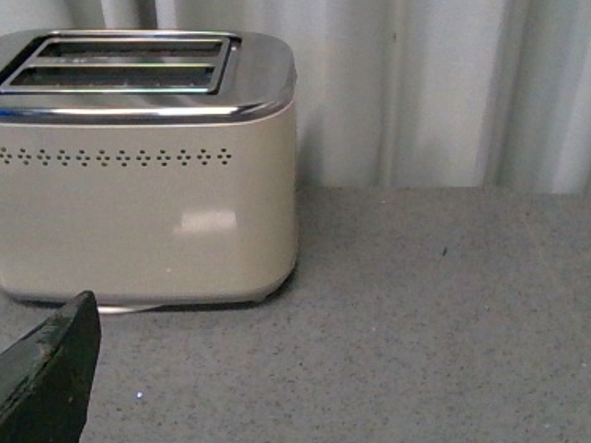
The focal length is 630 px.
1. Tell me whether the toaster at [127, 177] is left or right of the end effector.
The toaster at [127, 177] is positioned to the gripper's left.
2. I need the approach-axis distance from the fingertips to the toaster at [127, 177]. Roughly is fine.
Only counting the approach direction, the toaster at [127, 177] is forward of the fingertip plane by 29 centimetres.
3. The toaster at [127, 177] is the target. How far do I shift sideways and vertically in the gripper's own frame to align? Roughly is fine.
In the gripper frame, pointing the fingers straight at the toaster at [127, 177] calls for a shift of 12 centimetres left and 15 centimetres down.
